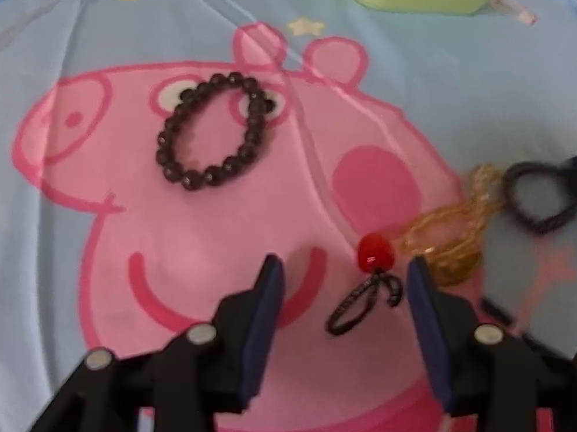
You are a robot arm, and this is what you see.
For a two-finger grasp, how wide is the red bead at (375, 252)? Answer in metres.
0.014 metres
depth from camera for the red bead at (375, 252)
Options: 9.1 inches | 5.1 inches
5.1 inches
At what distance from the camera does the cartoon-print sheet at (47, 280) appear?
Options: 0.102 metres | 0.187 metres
0.102 metres
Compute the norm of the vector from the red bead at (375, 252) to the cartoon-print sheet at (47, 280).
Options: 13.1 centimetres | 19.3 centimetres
13.1 centimetres
